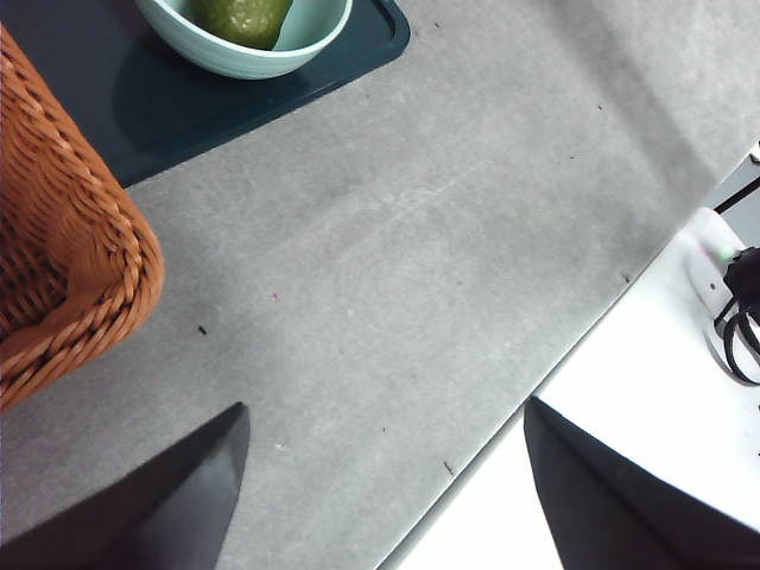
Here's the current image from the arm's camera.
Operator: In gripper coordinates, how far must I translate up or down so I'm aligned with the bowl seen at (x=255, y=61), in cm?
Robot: Up 8.2 cm.
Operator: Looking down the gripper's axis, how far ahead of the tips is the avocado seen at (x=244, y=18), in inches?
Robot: About 8.9 in.
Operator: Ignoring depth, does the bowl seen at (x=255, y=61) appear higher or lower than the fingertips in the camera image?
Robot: Higher.
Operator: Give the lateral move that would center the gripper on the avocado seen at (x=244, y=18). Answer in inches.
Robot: Left 3.2 in.
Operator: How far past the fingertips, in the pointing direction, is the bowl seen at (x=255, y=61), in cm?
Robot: About 20.4 cm.
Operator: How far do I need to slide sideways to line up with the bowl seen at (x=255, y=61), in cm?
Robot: Left 7.1 cm.
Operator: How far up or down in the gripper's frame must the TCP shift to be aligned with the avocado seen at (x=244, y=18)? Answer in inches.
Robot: Up 4.1 in.
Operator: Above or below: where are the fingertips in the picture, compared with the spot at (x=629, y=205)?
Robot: Below.
